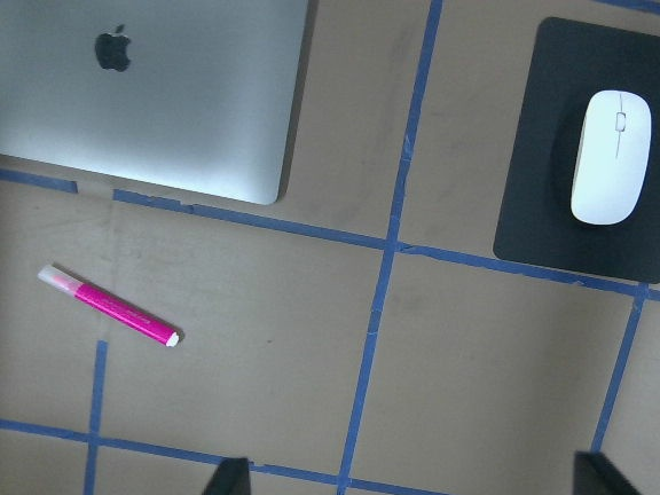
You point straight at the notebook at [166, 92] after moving 0.183 m to the left and 0.179 m up.
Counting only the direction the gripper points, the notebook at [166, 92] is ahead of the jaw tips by 0.309 m.
